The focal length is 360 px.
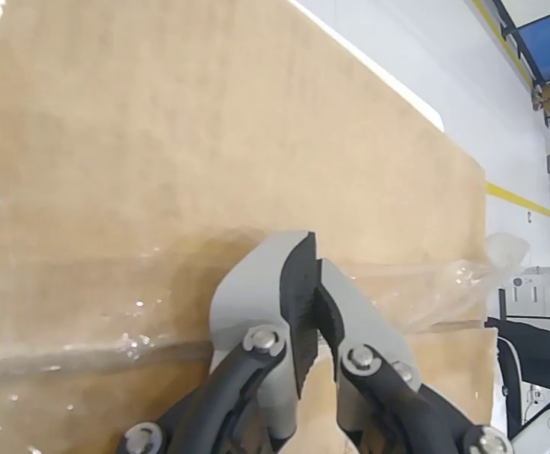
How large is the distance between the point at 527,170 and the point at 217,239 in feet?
14.05

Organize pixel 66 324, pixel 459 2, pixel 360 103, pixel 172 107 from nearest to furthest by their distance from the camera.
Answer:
pixel 66 324 < pixel 172 107 < pixel 360 103 < pixel 459 2

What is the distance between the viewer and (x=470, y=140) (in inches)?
94.59

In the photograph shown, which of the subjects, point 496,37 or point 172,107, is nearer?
point 172,107

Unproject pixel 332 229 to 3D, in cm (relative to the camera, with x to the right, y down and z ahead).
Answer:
(2.3, 0.1, 14.3)

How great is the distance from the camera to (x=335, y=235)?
14.5 centimetres

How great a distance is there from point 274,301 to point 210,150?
0.173 feet

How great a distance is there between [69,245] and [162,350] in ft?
0.11

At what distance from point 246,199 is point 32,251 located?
0.06m

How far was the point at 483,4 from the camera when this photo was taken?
9.397 ft

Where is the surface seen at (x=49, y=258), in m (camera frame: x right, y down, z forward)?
(-0.049, 0.007, 0.080)

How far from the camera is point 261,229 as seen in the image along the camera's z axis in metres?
0.12

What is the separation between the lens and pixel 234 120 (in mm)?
117

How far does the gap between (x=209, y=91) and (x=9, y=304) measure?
75 millimetres

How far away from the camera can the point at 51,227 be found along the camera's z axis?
8.1 cm

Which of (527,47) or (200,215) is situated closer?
(200,215)

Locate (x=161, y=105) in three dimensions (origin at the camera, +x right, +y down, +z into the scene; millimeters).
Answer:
(-30, -32, 99)

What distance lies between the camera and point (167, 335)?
0.310 ft

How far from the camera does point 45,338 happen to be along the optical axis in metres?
0.08

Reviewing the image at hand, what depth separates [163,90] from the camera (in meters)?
0.10

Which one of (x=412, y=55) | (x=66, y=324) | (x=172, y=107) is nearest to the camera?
(x=66, y=324)

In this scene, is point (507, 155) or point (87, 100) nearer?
point (87, 100)

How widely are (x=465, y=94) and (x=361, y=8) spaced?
124.5 cm
